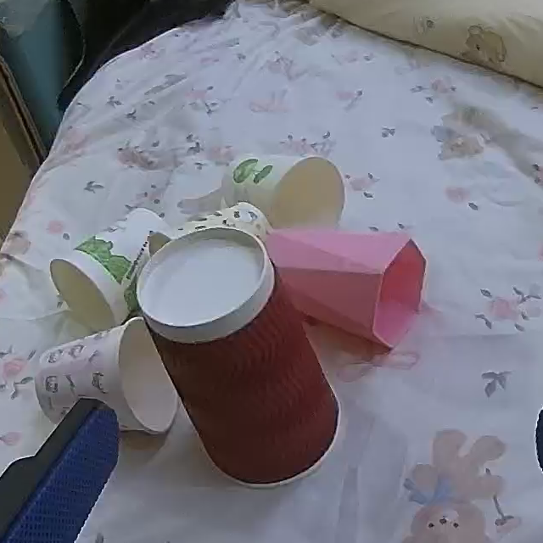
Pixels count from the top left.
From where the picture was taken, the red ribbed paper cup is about 20 cm away.
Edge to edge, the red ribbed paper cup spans 6 cm.
